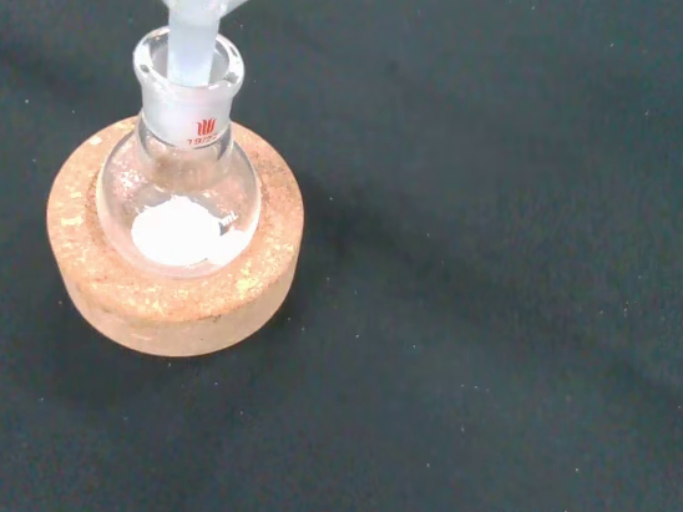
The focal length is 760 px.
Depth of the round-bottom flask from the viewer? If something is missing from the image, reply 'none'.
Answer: 22.3cm.
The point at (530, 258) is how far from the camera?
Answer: 29.1cm.
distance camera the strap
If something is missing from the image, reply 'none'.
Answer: none
